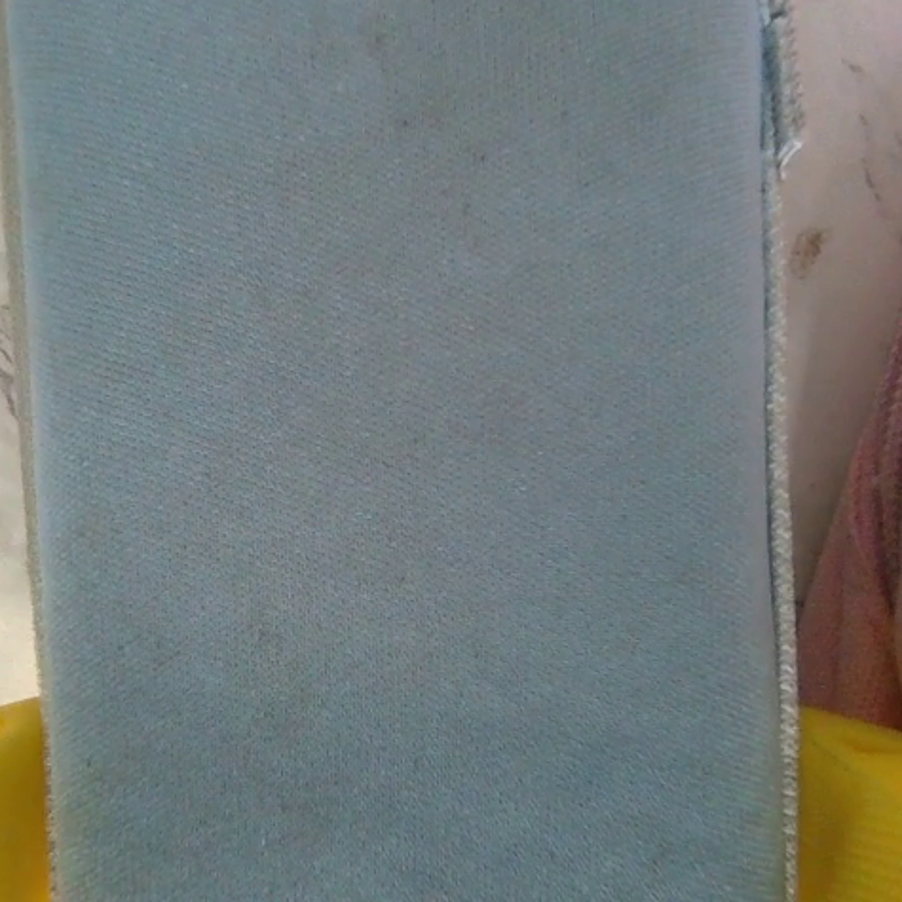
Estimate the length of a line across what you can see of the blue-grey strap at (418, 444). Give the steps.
Real span ≈ 7.0 cm
Edges: (31, 461), (767, 430)
Span in the image = sqrt((767 - 31)^2 + (461 - 430)^2) = 737 px
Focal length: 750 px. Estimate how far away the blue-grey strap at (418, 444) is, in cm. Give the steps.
Distance from the camera = focal length * real span / span in the image = 750 * 7.0 / 737 = 7.1 cm
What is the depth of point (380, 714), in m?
0.069
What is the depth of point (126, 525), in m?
0.070
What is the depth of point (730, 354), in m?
0.071
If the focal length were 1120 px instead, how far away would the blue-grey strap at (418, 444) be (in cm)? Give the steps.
Distance from the camera = focal length * real span / span in the image = 1120 * 7.0 / 737 = 10.6 cm
